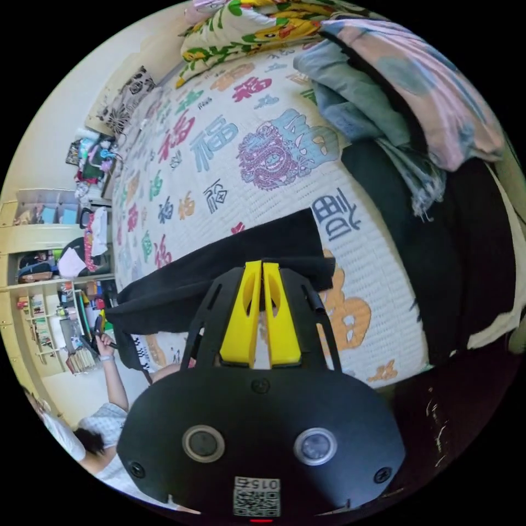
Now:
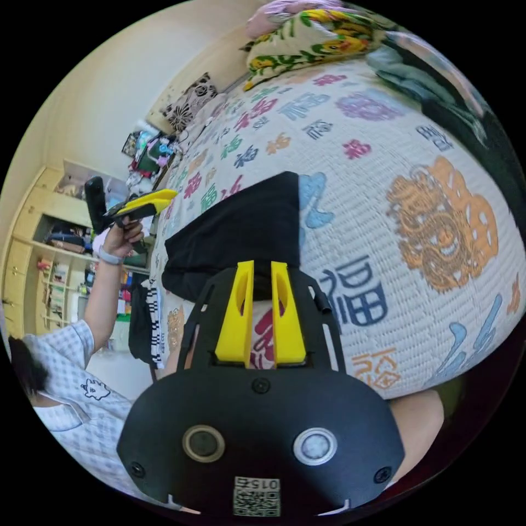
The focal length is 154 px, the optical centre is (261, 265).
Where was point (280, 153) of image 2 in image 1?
[188, 222]
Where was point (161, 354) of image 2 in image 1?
[149, 363]
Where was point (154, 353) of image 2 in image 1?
[142, 362]
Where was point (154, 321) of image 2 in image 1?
[134, 339]
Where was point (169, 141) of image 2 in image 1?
[109, 144]
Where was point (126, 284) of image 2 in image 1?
[98, 294]
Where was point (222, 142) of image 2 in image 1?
[149, 172]
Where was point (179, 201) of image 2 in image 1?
[126, 232]
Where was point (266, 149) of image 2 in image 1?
[179, 209]
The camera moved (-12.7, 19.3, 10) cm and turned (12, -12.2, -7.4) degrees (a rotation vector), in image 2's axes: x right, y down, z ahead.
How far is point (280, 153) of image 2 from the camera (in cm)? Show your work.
In image 1: (188, 222)
Lens distortion: too large to triangulate
Depth ≈ 27.6 cm
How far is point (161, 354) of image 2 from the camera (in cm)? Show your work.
In image 1: (149, 363)
Lens distortion: too large to triangulate
Depth ≈ 47.7 cm
